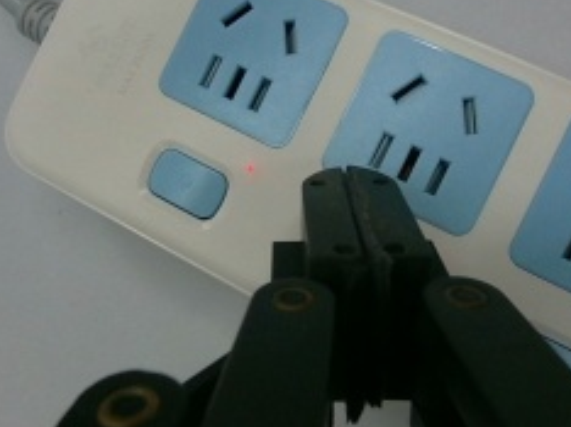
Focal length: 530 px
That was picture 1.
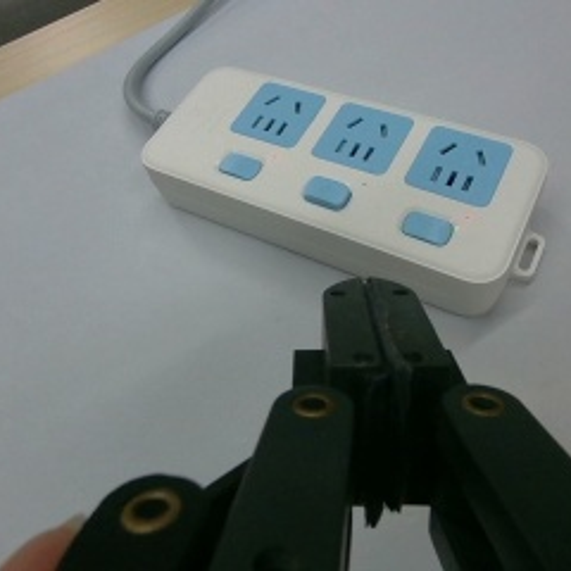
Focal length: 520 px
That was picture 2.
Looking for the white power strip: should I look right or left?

right

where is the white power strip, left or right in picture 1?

left

